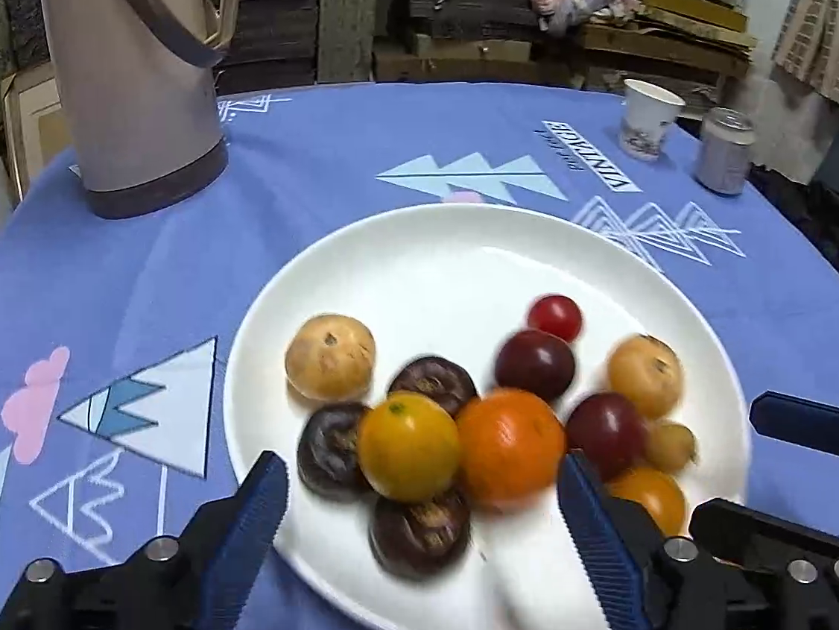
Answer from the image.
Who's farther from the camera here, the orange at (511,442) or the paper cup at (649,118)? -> The paper cup.
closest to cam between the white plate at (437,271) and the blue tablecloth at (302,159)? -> The white plate.
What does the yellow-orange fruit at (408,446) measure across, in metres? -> 0.036 m.
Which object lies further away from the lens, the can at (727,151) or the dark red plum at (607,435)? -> The can.
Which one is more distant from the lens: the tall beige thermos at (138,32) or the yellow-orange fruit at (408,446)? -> The tall beige thermos.
